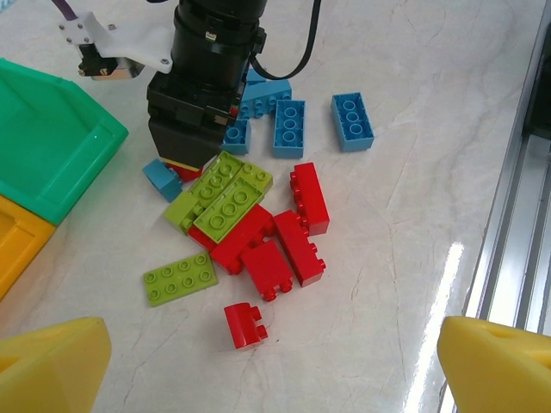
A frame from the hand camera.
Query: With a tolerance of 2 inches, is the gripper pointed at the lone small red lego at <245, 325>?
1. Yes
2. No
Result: 2.
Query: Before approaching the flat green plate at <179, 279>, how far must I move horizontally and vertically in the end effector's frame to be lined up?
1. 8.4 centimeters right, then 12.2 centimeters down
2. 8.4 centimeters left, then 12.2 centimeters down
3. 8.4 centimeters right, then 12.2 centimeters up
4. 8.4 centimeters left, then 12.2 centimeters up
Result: 2.
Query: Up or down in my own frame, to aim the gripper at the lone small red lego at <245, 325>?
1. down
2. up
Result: 1.
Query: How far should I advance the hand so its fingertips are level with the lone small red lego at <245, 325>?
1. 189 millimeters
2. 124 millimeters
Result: 2.
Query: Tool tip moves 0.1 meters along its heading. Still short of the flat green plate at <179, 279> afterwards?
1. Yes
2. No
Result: 1.
